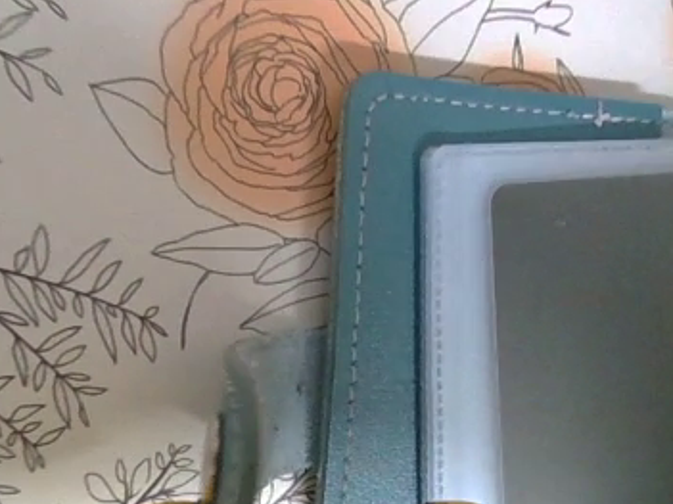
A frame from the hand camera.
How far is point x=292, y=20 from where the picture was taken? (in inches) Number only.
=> 4.5
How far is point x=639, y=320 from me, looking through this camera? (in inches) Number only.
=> 4.9
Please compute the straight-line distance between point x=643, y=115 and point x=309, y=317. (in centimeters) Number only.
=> 6.6
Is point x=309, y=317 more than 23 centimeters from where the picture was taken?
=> no
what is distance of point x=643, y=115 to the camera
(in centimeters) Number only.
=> 12.8
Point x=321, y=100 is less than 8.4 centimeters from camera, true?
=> no
